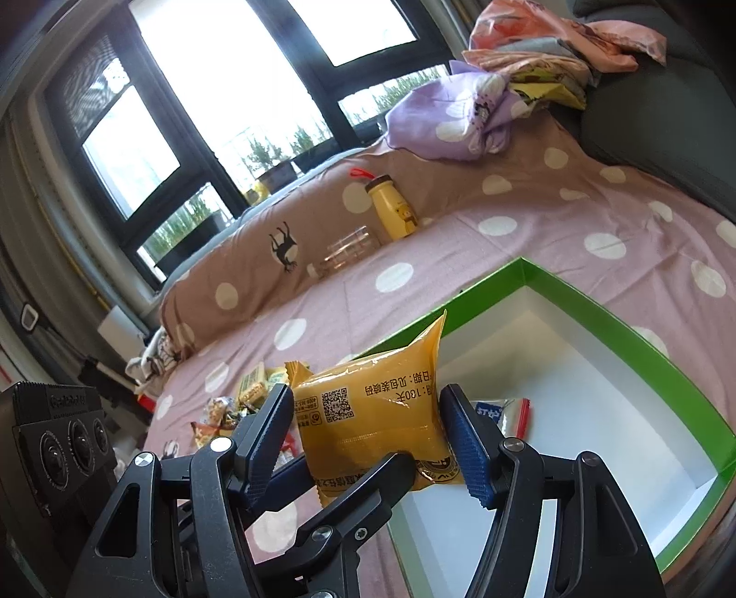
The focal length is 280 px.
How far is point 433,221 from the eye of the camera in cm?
53.8

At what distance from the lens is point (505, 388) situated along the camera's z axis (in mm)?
230

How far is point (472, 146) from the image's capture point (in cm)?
44.3

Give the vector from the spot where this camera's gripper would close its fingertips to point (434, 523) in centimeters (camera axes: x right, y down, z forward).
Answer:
(5.2, 12.4, 4.2)

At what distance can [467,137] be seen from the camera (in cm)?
43.2

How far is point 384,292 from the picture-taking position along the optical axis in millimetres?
439

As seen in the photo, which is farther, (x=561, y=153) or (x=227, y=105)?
(x=227, y=105)

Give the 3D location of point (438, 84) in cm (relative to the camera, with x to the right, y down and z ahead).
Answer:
(18.6, -59.2, 53.3)

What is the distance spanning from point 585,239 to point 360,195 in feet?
1.481

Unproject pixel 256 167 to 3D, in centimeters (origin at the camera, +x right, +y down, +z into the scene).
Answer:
(-50.7, -68.8, 112.9)

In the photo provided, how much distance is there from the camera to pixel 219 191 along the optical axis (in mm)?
1070

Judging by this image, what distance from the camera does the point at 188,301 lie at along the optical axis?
2.159ft

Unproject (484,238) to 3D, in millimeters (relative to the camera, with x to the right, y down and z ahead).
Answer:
(189, -123, 413)

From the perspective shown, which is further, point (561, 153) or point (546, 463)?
point (561, 153)

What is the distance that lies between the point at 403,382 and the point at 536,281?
0.199 meters

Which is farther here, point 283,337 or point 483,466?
point 283,337

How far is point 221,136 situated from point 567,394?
1.440 meters

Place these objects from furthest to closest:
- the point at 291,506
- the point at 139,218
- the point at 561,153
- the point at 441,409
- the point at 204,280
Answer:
1. the point at 139,218
2. the point at 204,280
3. the point at 561,153
4. the point at 291,506
5. the point at 441,409

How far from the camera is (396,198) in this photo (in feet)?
1.776

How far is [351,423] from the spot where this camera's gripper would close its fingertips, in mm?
20

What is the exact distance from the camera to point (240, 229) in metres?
0.634

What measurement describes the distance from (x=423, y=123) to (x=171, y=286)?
75.6 cm

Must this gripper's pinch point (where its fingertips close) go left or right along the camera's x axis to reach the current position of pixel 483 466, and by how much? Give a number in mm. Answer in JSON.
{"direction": "right", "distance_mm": 33}

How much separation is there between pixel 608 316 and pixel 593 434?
9.2 centimetres

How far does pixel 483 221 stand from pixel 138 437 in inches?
80.74

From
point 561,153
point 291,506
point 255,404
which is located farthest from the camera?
point 561,153

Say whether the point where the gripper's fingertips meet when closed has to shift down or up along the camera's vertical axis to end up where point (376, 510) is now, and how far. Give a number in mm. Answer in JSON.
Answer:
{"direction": "down", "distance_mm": 29}
